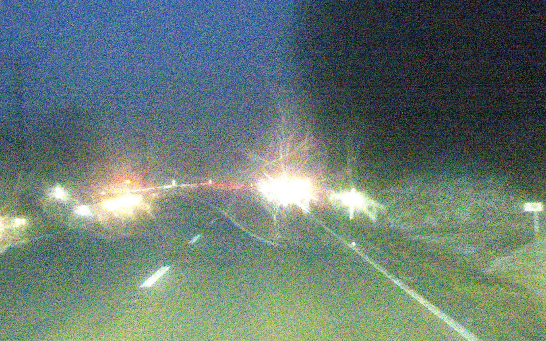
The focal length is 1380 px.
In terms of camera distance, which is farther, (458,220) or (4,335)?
(458,220)

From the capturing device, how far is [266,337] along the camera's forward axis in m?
12.7

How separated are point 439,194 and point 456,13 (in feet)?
17.4

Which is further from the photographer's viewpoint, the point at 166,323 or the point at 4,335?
the point at 166,323

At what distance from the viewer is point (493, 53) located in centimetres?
3913

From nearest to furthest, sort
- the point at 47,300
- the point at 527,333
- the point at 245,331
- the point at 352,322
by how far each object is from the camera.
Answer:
the point at 527,333 < the point at 245,331 < the point at 352,322 < the point at 47,300

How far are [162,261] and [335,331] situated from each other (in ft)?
36.1

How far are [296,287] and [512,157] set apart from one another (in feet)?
62.9

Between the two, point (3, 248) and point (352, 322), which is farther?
point (3, 248)

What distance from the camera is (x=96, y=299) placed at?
16463 mm

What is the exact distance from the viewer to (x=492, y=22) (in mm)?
39125

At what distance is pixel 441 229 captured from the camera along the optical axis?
32524mm

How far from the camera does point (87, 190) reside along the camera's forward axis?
42.5 metres

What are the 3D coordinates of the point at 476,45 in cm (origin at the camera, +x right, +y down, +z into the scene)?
(612, -374, 4151)

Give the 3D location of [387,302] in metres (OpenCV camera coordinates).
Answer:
(1.32, 1.51, 15.89)

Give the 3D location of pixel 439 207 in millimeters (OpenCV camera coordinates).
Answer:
(4520, 993, 37570)

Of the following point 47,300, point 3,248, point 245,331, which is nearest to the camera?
point 245,331

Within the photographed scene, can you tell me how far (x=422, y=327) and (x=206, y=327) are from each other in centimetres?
214

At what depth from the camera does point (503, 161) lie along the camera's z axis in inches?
1460

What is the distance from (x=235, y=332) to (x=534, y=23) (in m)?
21.3

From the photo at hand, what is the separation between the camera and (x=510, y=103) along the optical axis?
37.2 metres

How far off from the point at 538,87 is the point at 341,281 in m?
15.4

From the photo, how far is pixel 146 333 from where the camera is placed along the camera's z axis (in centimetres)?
1300
